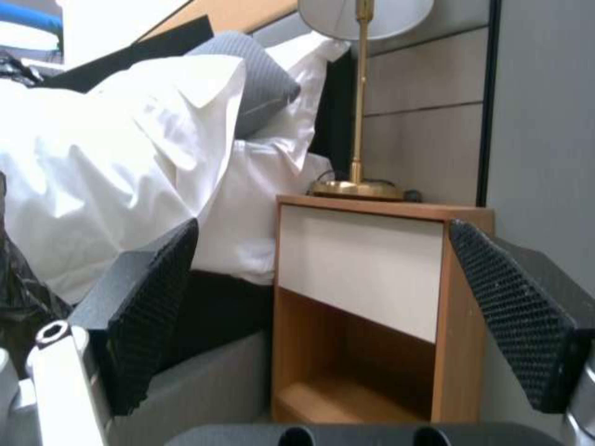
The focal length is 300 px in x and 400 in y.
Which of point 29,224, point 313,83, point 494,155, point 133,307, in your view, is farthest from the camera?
point 313,83

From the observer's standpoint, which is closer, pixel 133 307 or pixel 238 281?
pixel 133 307

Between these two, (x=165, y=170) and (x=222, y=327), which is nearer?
(x=165, y=170)

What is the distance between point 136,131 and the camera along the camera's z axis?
0.501m

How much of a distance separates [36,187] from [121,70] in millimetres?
232

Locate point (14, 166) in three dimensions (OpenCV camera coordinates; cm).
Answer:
(-36.9, -5.7, 39.1)

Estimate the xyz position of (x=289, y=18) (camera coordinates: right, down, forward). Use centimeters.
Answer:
(-2.7, -51.9, 100.8)

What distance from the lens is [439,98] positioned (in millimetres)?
671

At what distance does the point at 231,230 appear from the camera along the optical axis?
0.685m

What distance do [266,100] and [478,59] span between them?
467mm

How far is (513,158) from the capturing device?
583 millimetres

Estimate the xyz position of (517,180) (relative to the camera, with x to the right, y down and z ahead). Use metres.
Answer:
(0.427, -0.064, 0.580)

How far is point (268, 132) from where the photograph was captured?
79.5 cm

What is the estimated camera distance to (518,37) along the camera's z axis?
1.862 feet

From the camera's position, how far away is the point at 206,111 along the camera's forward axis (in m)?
0.544

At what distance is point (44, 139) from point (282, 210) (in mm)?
467

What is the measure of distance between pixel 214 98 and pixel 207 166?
9.3cm

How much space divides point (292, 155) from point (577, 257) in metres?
0.588

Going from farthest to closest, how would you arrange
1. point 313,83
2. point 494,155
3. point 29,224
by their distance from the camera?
point 313,83
point 494,155
point 29,224

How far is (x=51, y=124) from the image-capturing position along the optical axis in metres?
0.429

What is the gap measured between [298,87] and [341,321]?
55.7 centimetres

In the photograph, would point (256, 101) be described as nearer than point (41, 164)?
No

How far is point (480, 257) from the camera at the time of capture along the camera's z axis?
4.10 inches
